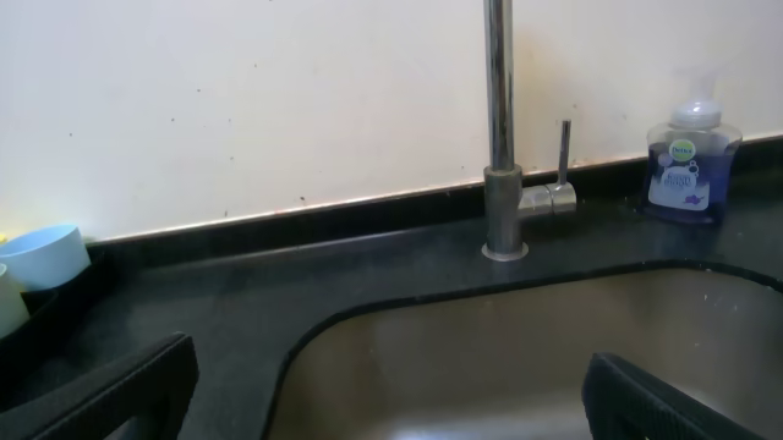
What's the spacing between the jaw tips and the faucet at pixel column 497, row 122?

326 mm

